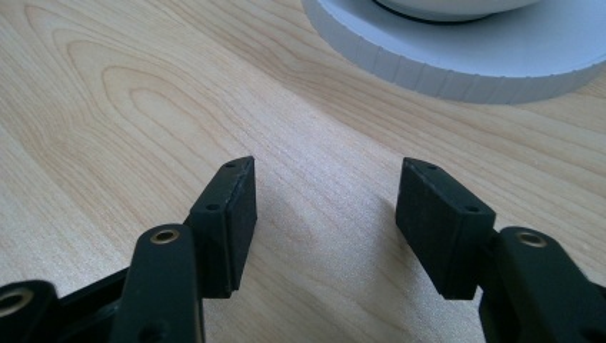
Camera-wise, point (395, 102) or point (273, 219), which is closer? Point (273, 219).
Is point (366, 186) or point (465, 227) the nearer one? Point (465, 227).
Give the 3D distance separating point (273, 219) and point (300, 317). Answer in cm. 3.2 cm.
